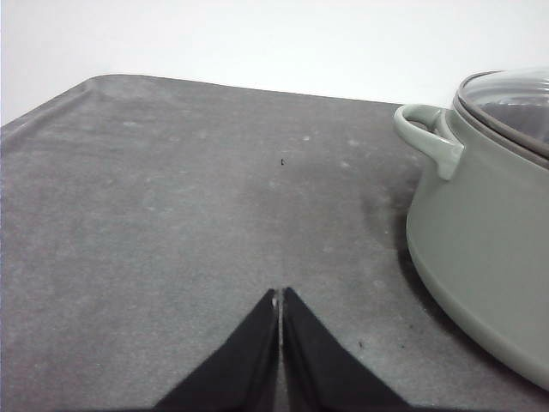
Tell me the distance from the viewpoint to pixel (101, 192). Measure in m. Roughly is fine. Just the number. 0.38
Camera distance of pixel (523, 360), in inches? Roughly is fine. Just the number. 9
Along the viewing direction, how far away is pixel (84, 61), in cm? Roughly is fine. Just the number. 71
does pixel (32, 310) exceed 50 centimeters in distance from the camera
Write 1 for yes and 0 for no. 0
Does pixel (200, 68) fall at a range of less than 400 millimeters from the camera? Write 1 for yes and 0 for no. 0
